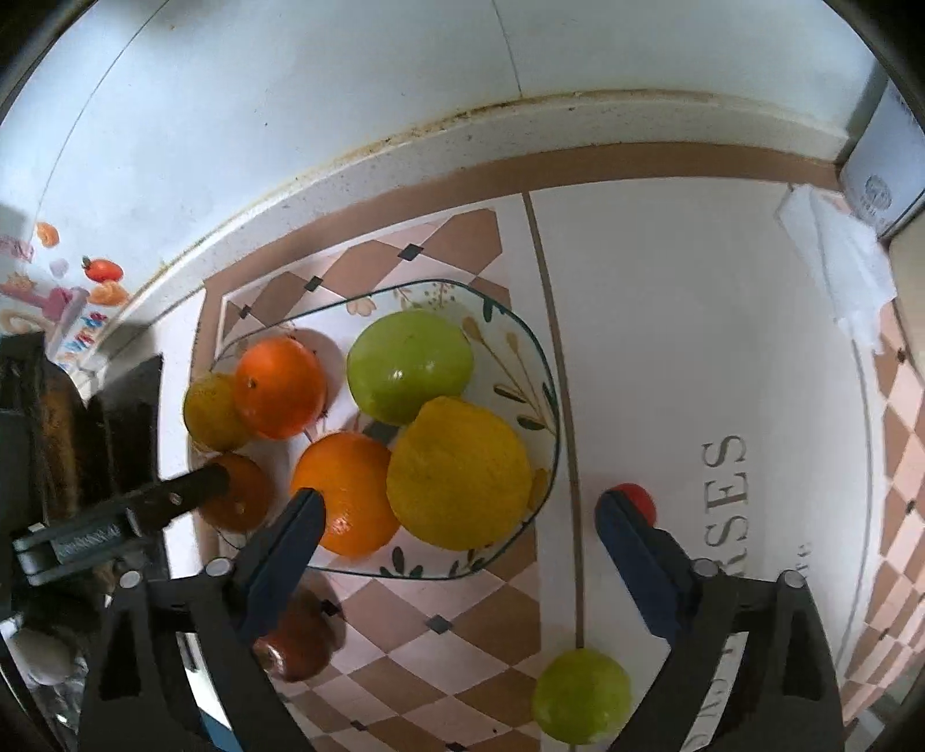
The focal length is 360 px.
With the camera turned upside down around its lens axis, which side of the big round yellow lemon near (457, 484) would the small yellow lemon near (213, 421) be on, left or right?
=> right
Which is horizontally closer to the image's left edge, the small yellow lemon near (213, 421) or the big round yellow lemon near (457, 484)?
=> the small yellow lemon
